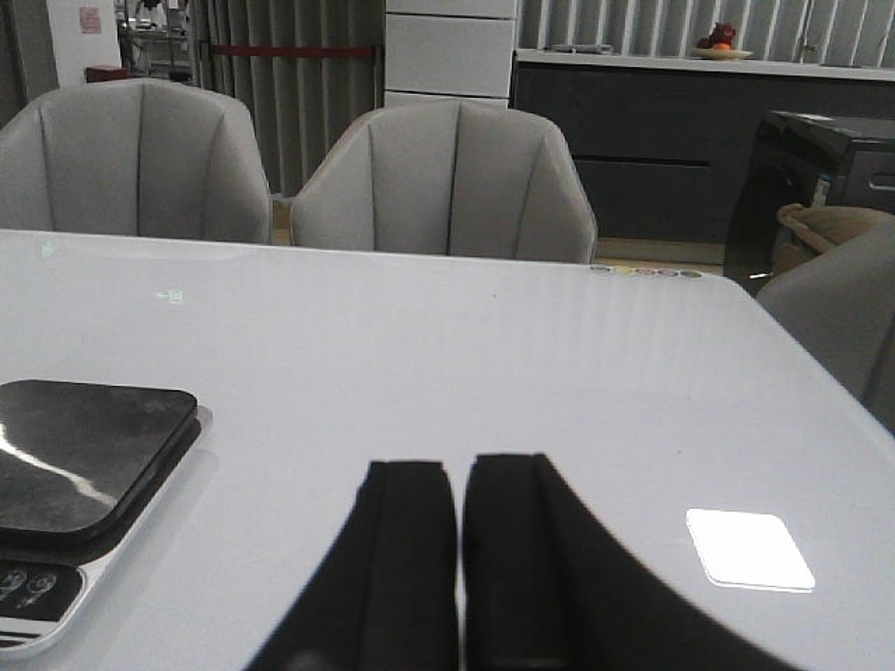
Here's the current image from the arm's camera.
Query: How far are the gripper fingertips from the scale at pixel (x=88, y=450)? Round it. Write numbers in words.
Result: Thirty-four centimetres
